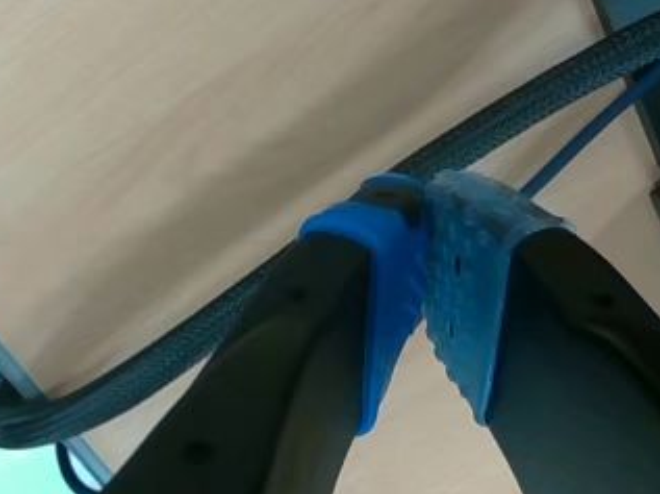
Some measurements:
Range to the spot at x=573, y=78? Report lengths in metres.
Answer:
0.246
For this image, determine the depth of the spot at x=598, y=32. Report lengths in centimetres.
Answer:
28.1
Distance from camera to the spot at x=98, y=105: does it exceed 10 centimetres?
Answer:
Yes
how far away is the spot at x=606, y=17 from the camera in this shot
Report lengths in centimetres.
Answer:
27.4
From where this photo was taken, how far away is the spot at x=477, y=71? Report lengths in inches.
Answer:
11.0
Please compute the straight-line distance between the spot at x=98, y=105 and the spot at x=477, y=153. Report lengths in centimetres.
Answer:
12.1
